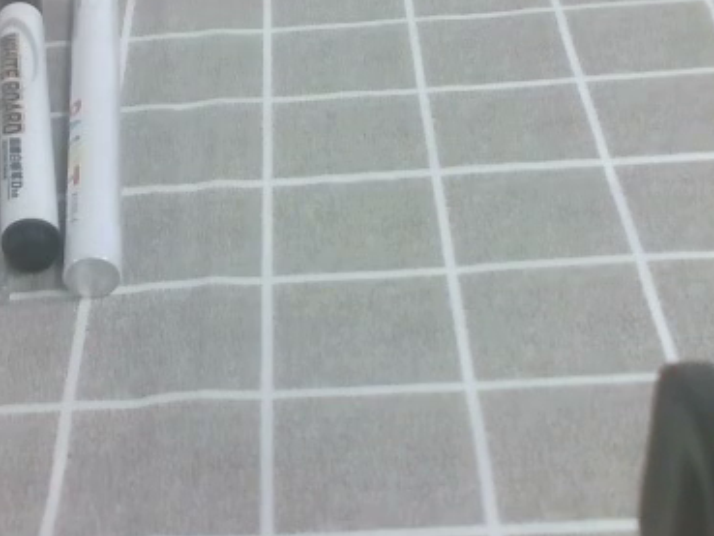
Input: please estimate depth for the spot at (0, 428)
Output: around 271 millimetres
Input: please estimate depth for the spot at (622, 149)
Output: around 334 millimetres
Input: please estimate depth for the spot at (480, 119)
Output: around 345 millimetres
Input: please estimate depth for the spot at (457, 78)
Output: around 359 millimetres
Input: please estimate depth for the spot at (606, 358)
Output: around 281 millimetres
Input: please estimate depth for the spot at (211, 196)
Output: around 325 millimetres
